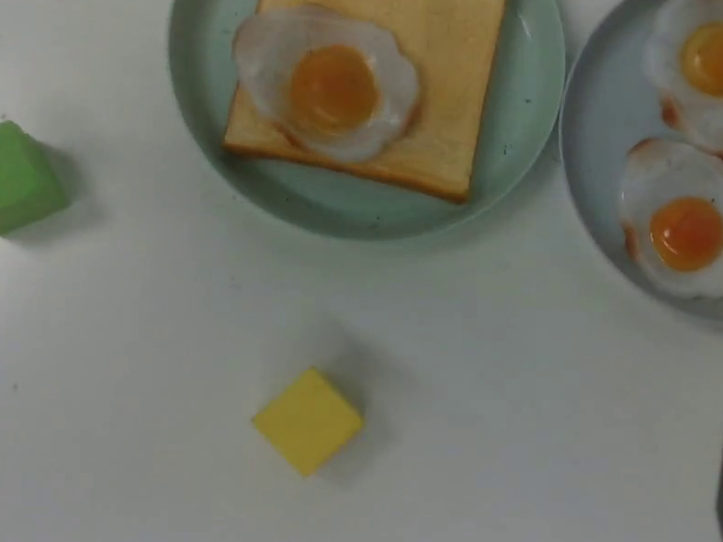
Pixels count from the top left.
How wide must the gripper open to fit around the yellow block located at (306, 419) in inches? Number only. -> 1.4
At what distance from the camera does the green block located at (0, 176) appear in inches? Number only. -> 13.7
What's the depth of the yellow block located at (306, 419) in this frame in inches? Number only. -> 14.0
